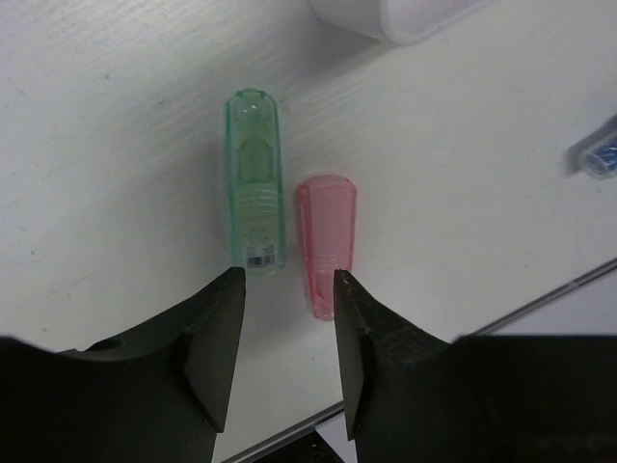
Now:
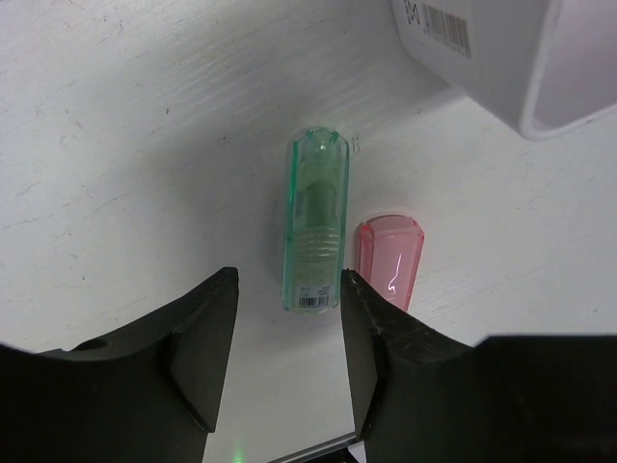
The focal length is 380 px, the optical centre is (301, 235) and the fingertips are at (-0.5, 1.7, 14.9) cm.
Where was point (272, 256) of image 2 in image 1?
[217, 218]
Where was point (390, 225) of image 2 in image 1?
[325, 183]
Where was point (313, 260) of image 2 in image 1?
[255, 218]
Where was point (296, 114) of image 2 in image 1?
[227, 78]
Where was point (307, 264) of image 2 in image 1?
[249, 222]
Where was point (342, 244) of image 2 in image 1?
[282, 203]
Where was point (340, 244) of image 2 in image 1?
[279, 200]
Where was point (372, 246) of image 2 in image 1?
[310, 205]
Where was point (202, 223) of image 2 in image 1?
[148, 188]
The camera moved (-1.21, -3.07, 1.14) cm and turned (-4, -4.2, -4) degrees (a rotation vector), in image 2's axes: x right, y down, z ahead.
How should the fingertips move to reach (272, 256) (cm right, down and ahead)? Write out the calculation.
Same point in image 1: (217, 218)
Lens distortion: small
Without the rotation = (217, 218) rotated by (4, 4.2, 4) degrees = (248, 187)
Disparity in y = 187 - 256 = -69 px
Pixels from centre = 187 - 235 = -48 px
Depth = (focal length * move down - pixels from centre * move ahead) / disparity = (380 * (-3.07) - (-48) * 1.14) / (-69) = (-1166.6 - (-54.72)) / (-69) = -1111.88 / (-69) = 16.1 cm
Right of the camera = (x - centre x) * depth / focal length = (272 - 301) * 16.1 / 380 = -1.2 cm
Down from the camera = (y - centre y) * depth / focal length = (256 - 235) * 16.1 / 380 = 0.9 cm
Offset = (right, down, depth) - fingertips = (-1.2, 0.9, 16.1) - (-0.5, 1.7, 14.9) = (-0.7, -0.8, 1.2) cm
Between the fingers? maybe
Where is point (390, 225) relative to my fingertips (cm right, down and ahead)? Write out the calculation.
Same point in image 1: (325, 183)
Lens distortion: small
Without the rotation = (325, 183) rotated by (4, 4.2, 4) degrees = (358, 158)
Disparity in y = 158 - 225 = -67 px
Pixels from centre = 158 - 235 = -77 px
Depth = (focal length * move down - pixels from centre * move ahead) / disparity = (380 * (-3.07) - (-77) * 1.14) / (-67) = (-1166.6 - (-87.78)) / (-67) = -1078.82 / (-67) = 16.1 cm
Right of the camera = (x - centre x) * depth / focal length = (390 - 301) * 16.1 / 380 = 3.8 cm
Down from the camera = (y - centre y) * depth / focal length = (225 - 235) * 16.1 / 380 = -0.4 cm
Offset = (right, down, depth) - fingertips = (3.8, -0.4, 16.1) - (-0.5, 1.7, 14.9) = (4.3, -2.1, 1.2) cm
Between the fingers? no
